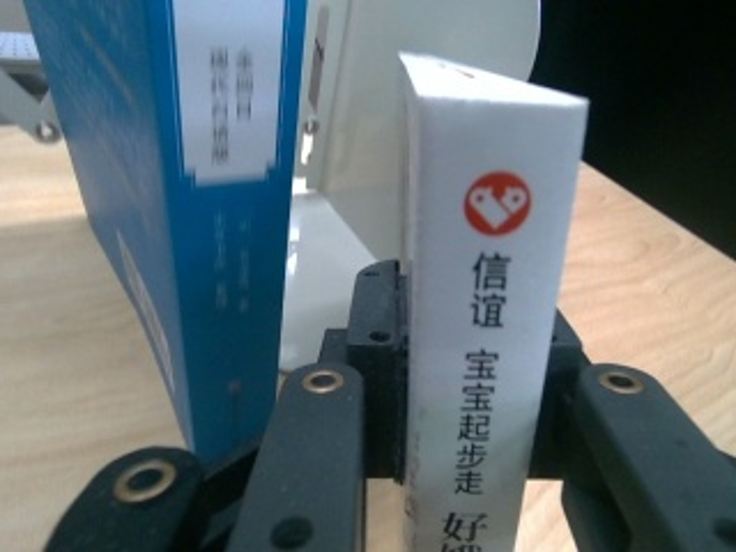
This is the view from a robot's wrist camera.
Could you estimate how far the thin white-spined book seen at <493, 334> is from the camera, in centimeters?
6.7 centimetres.
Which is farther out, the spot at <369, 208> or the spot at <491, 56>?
The spot at <369, 208>.
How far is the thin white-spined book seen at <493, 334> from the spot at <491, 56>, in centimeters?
16.0 centimetres.
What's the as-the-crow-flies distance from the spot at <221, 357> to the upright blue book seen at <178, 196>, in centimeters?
5.5 centimetres.
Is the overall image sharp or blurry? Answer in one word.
Blurry
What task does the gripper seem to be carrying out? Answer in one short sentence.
The gripper is grasping a thin book to pick it up or place it.
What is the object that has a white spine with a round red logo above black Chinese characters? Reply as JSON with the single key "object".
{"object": "book"}
